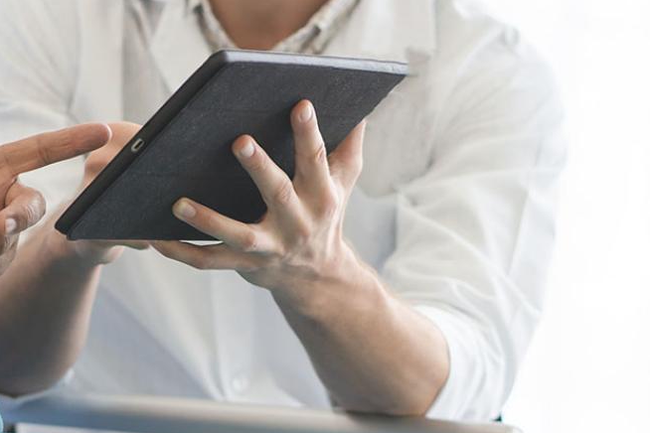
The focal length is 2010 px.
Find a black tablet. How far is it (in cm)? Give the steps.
Location: (213, 132)
Endpoints: (60, 230), (406, 65)
Apparent span = √((406 - 60)² + (230 - 65)²) = 383 px
Actual span ≈ 27.2 cm
Distance from the camera = focal length · actual span / apparent span = 2010 · 27.2 / 383 = 142.7 cm
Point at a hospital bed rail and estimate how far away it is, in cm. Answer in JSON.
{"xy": [234, 421], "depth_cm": 164.6}
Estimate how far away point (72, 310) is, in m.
1.814
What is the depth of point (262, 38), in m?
2.060
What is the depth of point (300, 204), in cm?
151.5
